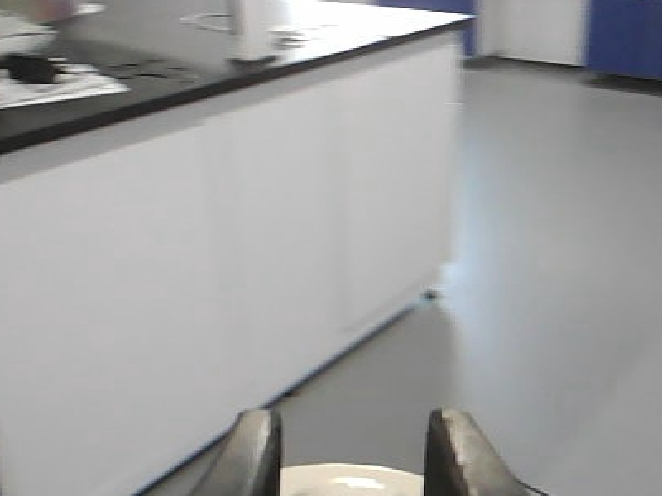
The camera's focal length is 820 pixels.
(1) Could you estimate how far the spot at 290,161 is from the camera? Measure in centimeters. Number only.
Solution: 167.1
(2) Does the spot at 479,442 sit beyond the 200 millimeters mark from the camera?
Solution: Nope.
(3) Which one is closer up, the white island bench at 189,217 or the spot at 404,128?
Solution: white island bench at 189,217
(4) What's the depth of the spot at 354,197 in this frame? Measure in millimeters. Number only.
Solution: 1880
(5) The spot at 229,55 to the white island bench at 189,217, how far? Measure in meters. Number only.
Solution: 0.380
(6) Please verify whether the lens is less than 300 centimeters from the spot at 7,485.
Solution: Yep.
